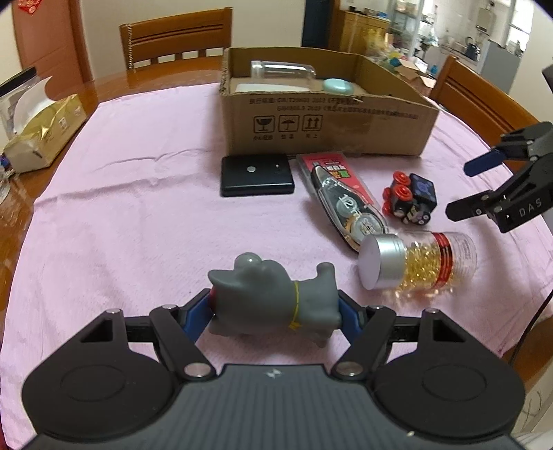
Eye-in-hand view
the cardboard box at [328, 128] to the capsule bottle at [415, 263] dist	164 millimeters
measured depth of the flat black square at [258, 175]	240 millimeters
the grey rubber toy animal at [273, 298] distance from the correction tape at [349, 211]	110 millimeters
the cardboard box at [328, 128]/the grey rubber toy animal at [273, 298] farther from lens	the cardboard box
camera depth of the surface at [261, 174]	241 millimeters
more remote of the surface at [211, 275] and the capsule bottle at [415, 263]	the capsule bottle at [415, 263]
